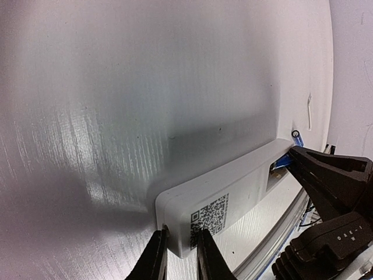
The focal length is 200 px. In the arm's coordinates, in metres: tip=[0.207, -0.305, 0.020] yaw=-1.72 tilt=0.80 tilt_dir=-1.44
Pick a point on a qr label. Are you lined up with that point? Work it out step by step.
Qr label: at (208, 213)
Spot straight below the gripper: (180, 239)
Offset right in the image ≈ 0.013 m
Offset up in the image ≈ 0.015 m
Image right, in the arm's axes = (cos(yaw), sin(yaw)) = (cos(-1.72), sin(-1.72)) = (-0.149, -0.989)
Image up, in the arm's axes = (-sin(yaw), cos(yaw)) = (0.989, -0.149)
Move = offset right × image right + offset up × image up = 0.013 × (-0.149, -0.989) + 0.015 × (0.989, -0.149) = (0.013, -0.015) m
Goal = tip + move = (0.207, -0.305) + (0.013, -0.015) = (0.220, -0.320) m
Length of the move = √(0.013² + (-0.015)²) = 0.01985 m
Lined up (within 0.02 m)? 0.01985 < 0.02, so yes
